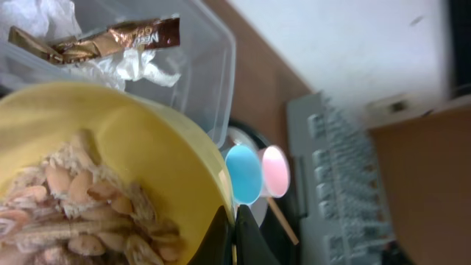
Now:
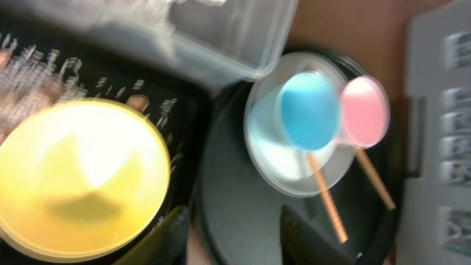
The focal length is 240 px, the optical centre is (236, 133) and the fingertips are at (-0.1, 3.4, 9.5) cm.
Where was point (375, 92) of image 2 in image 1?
[281, 157]
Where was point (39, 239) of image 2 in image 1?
out of view
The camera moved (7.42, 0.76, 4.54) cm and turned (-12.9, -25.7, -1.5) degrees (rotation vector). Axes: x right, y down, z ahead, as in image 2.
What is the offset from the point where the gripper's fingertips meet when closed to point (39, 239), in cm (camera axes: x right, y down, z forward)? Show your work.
Match in image 1: out of view, so can't triangulate
Estimated depth ~ 18.9 cm
Right of the camera ~ -15.7 cm
Down from the camera ~ 8.5 cm
From the fingertips = (right, down, depth) - fingertips = (-15.7, 8.5, 18.9) - (-0.1, 3.4, 9.5) = (-15.6, 5.1, 9.4) cm
Between the fingers? no
